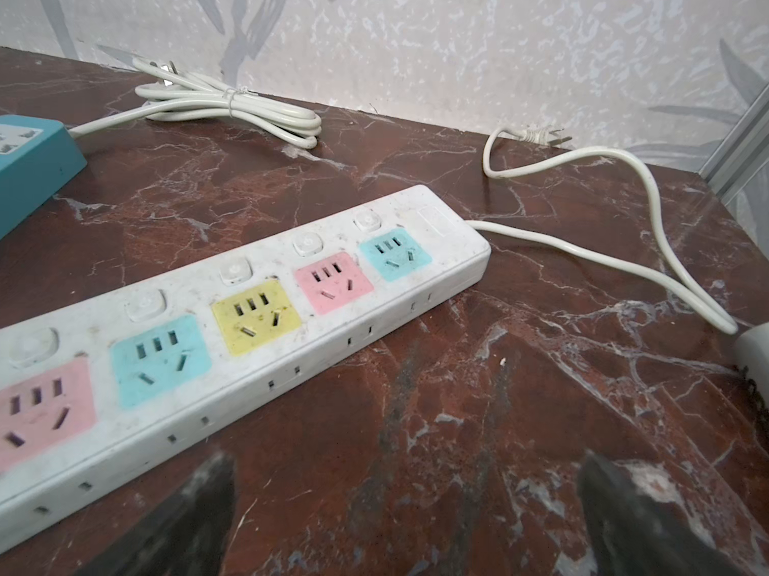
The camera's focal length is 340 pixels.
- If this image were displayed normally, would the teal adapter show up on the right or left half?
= left
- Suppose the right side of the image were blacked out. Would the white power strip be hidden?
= no
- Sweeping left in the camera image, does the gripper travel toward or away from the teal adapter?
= toward
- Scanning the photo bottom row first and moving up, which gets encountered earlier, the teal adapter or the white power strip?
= the white power strip
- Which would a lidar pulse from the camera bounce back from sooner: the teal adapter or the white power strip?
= the white power strip
